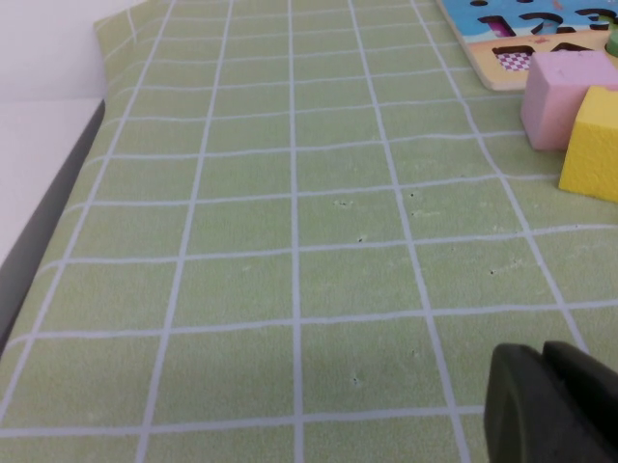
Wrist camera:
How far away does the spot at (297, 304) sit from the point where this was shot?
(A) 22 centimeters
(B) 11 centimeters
(A)

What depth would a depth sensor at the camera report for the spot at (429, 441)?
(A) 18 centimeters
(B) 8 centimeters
(A)

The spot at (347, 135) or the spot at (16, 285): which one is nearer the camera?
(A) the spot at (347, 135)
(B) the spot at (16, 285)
(A)

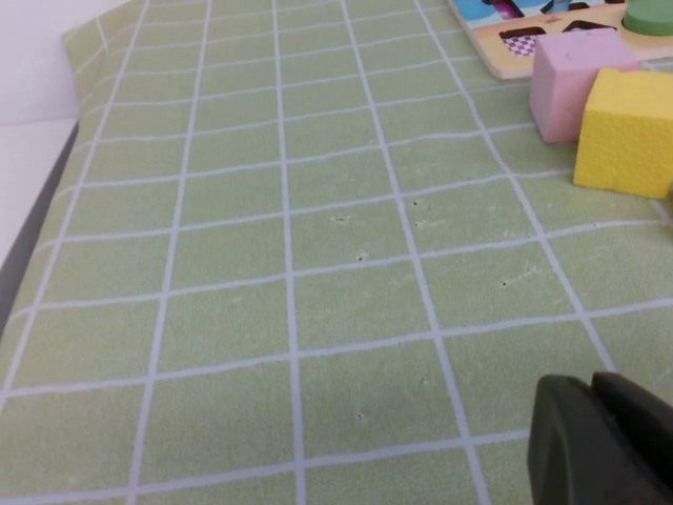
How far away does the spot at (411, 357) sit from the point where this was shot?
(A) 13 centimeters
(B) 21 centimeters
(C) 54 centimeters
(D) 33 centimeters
(B)

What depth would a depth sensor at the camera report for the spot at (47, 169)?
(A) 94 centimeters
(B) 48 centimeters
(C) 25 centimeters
(B)

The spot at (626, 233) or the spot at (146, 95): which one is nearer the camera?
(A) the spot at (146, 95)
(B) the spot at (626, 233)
(B)

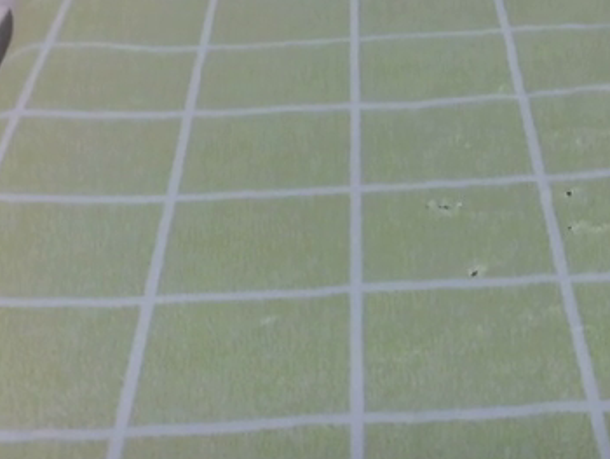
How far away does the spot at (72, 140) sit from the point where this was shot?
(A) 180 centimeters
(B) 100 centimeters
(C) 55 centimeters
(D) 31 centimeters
(D)

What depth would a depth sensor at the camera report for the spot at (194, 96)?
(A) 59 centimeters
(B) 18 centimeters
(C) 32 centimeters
(C)

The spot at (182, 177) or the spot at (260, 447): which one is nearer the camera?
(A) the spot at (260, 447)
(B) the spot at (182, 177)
(A)

